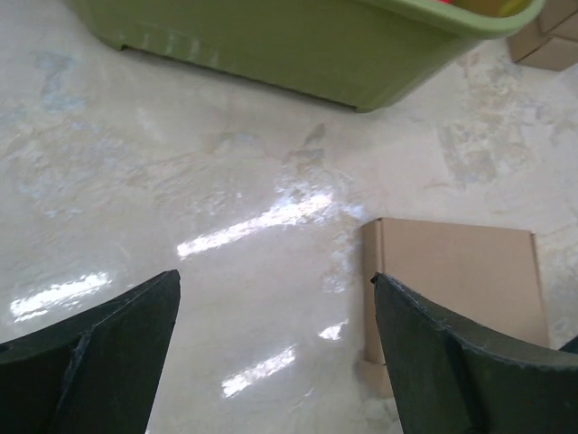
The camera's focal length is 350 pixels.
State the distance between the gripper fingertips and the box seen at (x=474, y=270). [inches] About 11.2 in.
